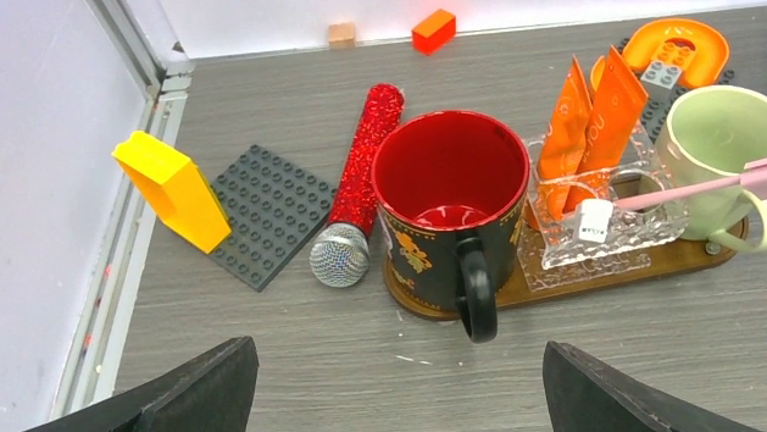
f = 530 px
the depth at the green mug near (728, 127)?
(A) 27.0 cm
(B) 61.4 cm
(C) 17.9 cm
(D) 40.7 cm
(D) 40.7 cm
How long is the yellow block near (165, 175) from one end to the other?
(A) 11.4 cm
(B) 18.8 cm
(A) 11.4 cm
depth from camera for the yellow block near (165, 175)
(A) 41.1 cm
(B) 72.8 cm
(A) 41.1 cm
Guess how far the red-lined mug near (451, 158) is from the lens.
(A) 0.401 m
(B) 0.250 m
(A) 0.401 m
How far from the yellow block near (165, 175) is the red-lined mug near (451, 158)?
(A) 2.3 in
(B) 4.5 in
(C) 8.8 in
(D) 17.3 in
(C) 8.8 in
